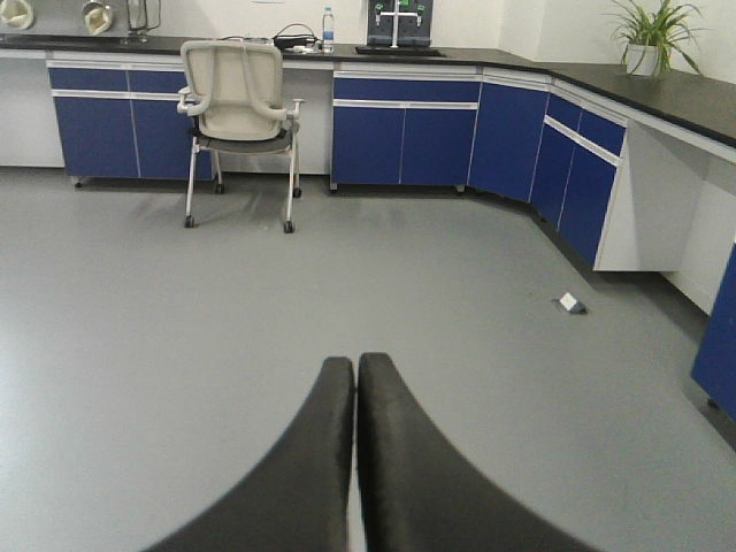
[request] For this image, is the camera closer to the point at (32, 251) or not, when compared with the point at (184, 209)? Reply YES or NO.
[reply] YES
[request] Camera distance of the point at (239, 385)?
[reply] about 1.63 m
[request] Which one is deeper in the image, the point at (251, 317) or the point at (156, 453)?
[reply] the point at (251, 317)
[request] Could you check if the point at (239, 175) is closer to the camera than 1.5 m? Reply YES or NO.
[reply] NO
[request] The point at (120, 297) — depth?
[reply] about 2.07 m
